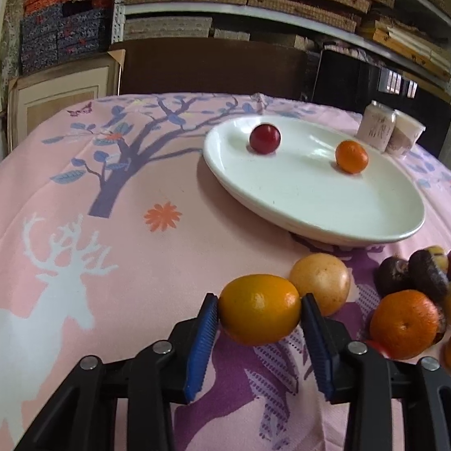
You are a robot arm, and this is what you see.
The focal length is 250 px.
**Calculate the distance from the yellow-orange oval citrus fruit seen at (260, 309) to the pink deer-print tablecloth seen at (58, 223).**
0.190 meters.

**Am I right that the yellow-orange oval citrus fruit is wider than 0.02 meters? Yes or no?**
Yes.

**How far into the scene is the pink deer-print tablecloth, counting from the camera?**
0.166 meters.

